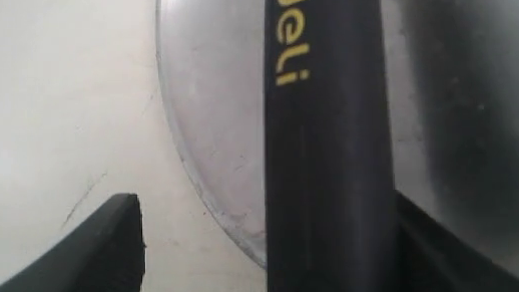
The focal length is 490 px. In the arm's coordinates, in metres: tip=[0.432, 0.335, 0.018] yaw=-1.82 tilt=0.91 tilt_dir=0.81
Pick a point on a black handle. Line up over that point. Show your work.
Black handle: at (327, 118)
Going straight down, the gripper lands at: (358, 208)
Offset right in the image ≈ 0.029 m (measured in the arm's xy plane; from this camera angle, the point appears left of the landing spot)
Offset up in the image ≈ 0.027 m
Image right, in the arm's axes = (cos(yaw), sin(yaw)) = (cos(-1.82), sin(-1.82)) = (-0.247, -0.969)
Image up, in the arm's axes = (-sin(yaw), cos(yaw)) = (0.969, -0.247)
Move = offset right × image right + offset up × image up = 0.029 × (-0.247, -0.969) + 0.027 × (0.969, -0.247) = (0.019, -0.035) m
Target = tip + move = (0.432, 0.335) + (0.019, -0.035) = (0.451, 0.300) m
Distance to move = √(0.019² + (-0.035)²) = 0.040 m
Lined up before the move (within 0.02 m)? 0.040 ≥ 0.02, so no
